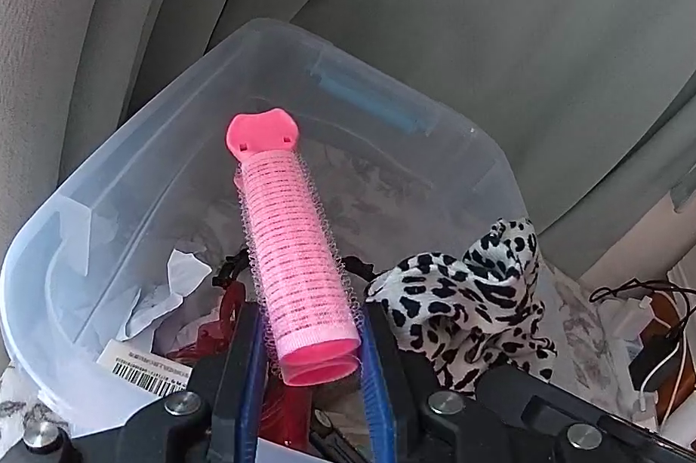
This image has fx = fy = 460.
Prompt: Which is farther out, the leopard-print scrunchie at x=468, y=305 or the charger at x=657, y=343? Return JSON.
Response: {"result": "charger"}

Prompt: What's the actual width across the pink hair roller at x=294, y=252? Answer in inches. Return JSON.
Response: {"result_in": 1.0}

Prompt: What depth does the camera see the pink hair roller at x=294, y=252 at? Answer in inches. Return JSON.
Response: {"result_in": 5.1}

Prompt: Tell me how far it is between the charger at x=657, y=343 and the pink hair roller at x=294, y=252. Answer in inches. Return JSON.
Response: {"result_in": 20.3}

